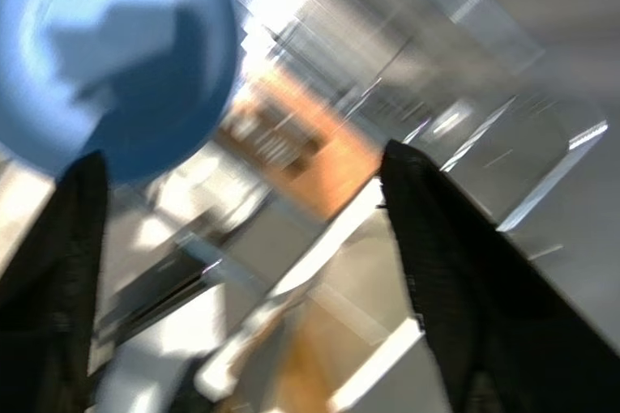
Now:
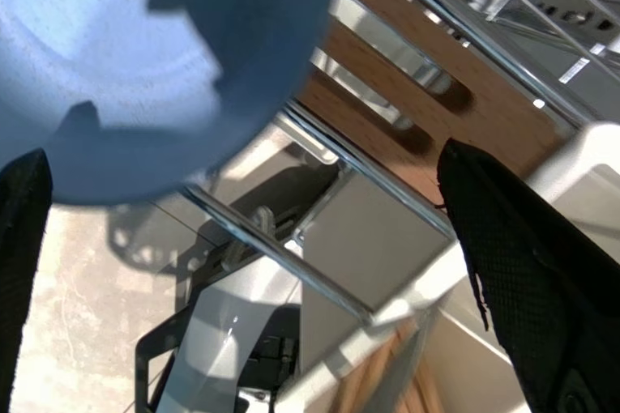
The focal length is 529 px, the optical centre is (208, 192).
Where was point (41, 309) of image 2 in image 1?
out of view
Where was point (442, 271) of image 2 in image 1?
[317, 255]
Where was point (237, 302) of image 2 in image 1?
[156, 351]
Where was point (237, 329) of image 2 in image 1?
[155, 378]
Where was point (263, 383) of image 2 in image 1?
out of view
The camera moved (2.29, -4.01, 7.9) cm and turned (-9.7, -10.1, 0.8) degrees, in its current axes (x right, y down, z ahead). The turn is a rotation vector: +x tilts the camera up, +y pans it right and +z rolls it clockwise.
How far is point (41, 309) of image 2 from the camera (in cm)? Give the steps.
In image 1: out of view, so can't triangulate
Depth ≈ 95.1 cm
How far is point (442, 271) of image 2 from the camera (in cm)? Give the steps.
In image 1: (317, 255)
Lens distortion: small
With the camera's turn undone = (317, 255) rotated by (9.7, 10.1, -0.8) degrees = (419, 164)
Disparity in y = 164 − 271 = -107 px
Pixels from centre = 164 − 192 = -28 px
Depth = (focal length × move down − pixels from centre × move ahead) ÷ disparity = (529 × (-4.01) − (-28) × 7.9) ÷ (-107) = (-2121.29 − (-221.2)) ÷ (-107) = -1900.09 ÷ (-107) = 17.8 cm
